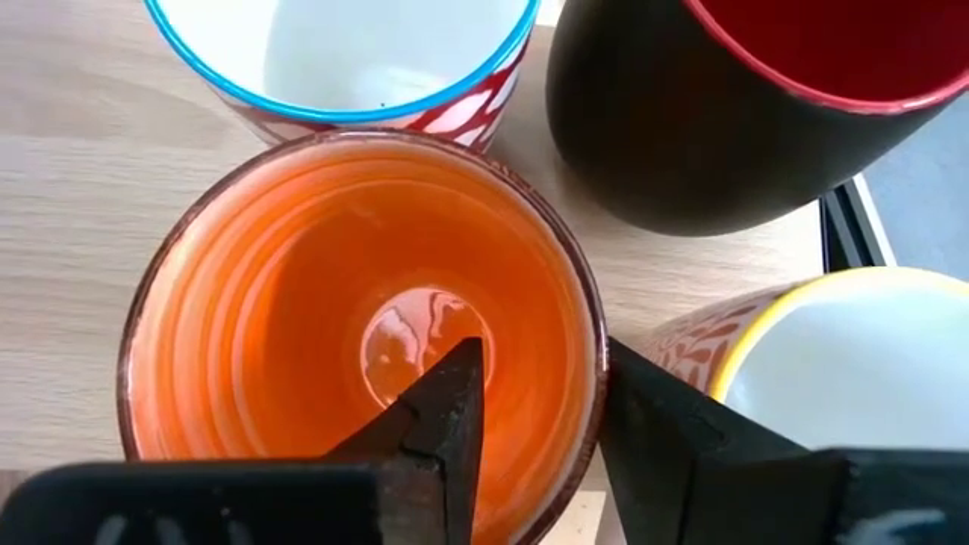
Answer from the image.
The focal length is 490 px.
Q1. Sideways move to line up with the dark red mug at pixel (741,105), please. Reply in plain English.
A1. Should be 4.3 cm to the right.

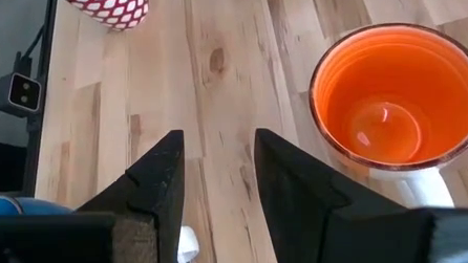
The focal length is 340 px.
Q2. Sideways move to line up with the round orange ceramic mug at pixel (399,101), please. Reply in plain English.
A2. Should be 14.5 cm to the right.

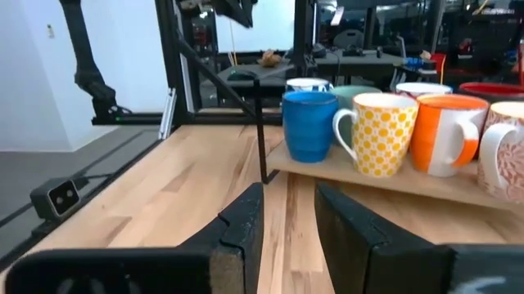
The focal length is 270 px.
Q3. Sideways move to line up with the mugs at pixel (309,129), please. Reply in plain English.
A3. Should be 5.2 cm to the right.

